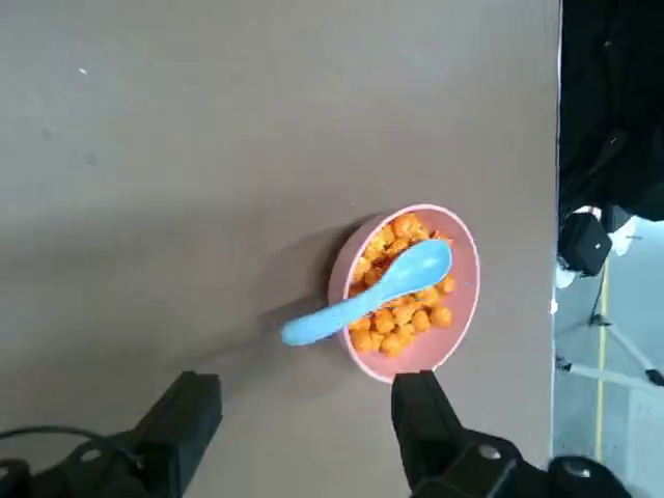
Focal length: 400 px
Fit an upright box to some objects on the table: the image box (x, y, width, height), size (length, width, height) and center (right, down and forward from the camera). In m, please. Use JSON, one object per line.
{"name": "pink bowl", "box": [328, 204, 152, 179], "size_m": [0.130, 0.128, 0.058], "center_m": [0.050, 0.031, 0.319]}

